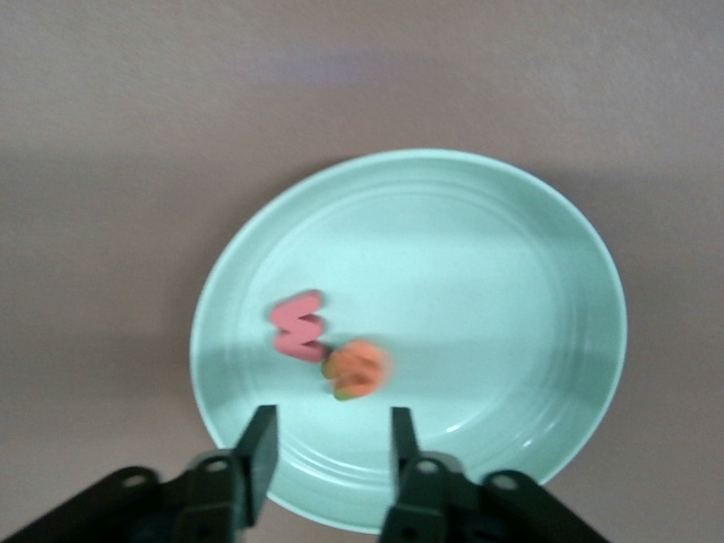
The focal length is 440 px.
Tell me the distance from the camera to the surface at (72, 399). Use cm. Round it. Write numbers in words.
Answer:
twenty-two centimetres
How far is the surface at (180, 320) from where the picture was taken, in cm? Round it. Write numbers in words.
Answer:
twenty-one centimetres
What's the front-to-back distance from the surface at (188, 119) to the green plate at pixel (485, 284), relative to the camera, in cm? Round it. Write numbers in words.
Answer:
three centimetres
